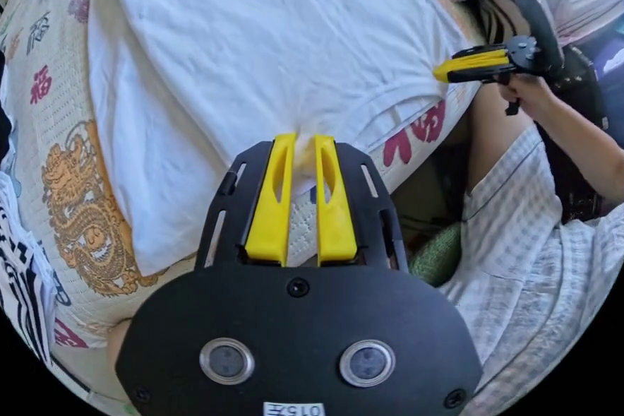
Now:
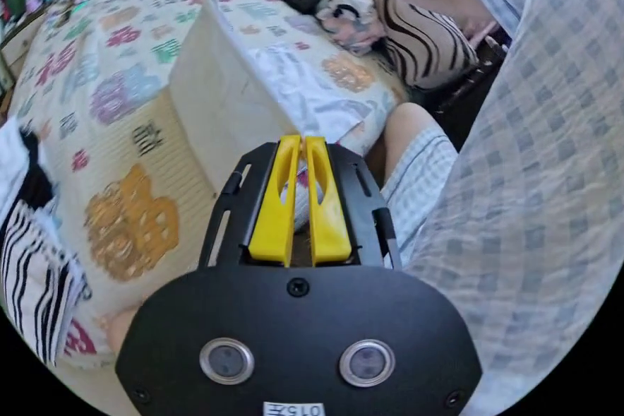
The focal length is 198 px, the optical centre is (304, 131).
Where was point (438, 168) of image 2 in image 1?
[540, 182]
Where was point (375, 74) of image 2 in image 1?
[468, 30]
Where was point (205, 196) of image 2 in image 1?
hidden
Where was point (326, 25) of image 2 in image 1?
out of view
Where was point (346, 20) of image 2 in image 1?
out of view
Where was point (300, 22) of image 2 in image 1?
out of view
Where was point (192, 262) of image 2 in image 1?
hidden
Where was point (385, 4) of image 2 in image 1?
out of view
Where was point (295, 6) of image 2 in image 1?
out of view
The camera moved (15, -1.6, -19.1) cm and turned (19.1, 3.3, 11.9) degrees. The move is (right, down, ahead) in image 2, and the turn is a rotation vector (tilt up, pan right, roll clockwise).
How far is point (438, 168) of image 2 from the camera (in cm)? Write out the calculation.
Same point in image 1: (540, 182)
Lens distortion: too large to triangulate
Estimated depth ~ 38.4 cm
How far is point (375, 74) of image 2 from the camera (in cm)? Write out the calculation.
Same point in image 1: (468, 30)
Lens distortion: too large to triangulate
Estimated depth ~ 78.9 cm
